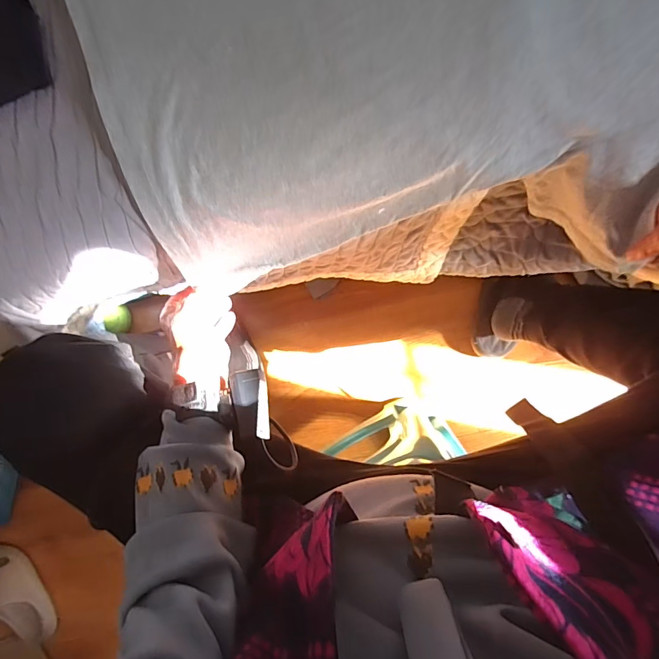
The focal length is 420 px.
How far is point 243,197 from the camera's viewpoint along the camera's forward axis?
445 millimetres

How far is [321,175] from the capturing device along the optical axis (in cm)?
44.0

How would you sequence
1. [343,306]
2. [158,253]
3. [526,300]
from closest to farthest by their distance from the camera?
1. [158,253]
2. [526,300]
3. [343,306]

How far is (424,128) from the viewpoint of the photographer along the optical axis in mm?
428

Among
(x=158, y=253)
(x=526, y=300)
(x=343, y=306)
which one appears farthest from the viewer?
(x=343, y=306)

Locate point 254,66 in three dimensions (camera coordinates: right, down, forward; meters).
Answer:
(-0.076, -0.251, 0.432)

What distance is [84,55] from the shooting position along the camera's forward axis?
440mm

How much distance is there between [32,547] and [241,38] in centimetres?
102.6

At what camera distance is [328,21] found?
42.8 centimetres

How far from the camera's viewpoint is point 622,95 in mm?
440

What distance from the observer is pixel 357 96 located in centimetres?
42.1

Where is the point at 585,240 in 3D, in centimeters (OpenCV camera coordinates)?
(30.0, -9.9, 53.9)

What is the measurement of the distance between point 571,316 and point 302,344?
0.45 meters

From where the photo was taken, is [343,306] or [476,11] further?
[343,306]

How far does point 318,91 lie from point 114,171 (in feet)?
0.73

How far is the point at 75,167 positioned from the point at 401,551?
0.48 meters

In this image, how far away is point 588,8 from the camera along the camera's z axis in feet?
1.39

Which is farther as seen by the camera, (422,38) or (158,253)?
(158,253)

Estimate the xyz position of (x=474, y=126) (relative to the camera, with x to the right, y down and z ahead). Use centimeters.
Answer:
(13.4, -18.7, 43.3)

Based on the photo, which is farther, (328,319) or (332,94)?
(328,319)

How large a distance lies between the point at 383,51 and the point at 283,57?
95mm

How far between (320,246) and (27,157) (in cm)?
33.6

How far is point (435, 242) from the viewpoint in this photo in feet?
2.01
